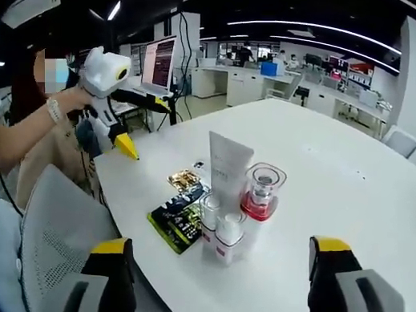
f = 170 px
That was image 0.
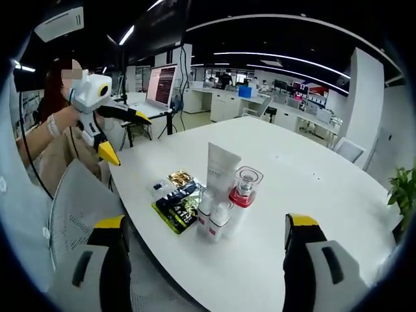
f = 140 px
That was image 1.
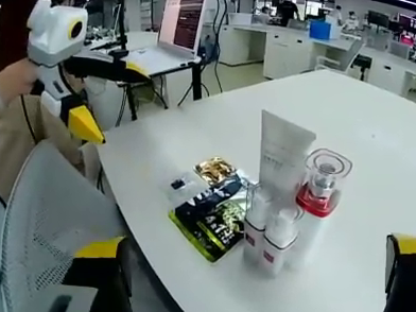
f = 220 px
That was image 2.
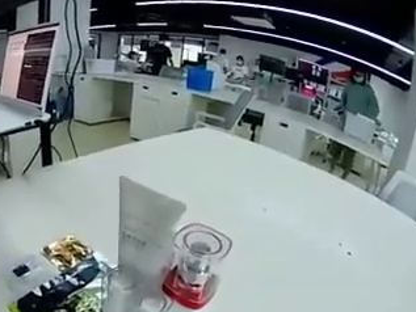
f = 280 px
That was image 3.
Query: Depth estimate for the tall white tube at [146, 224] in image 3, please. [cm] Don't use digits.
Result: twenty centimetres
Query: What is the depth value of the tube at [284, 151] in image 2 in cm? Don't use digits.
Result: twenty centimetres
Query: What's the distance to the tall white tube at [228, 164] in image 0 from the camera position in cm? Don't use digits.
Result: nineteen centimetres
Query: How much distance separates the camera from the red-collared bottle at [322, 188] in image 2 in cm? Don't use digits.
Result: eighteen centimetres
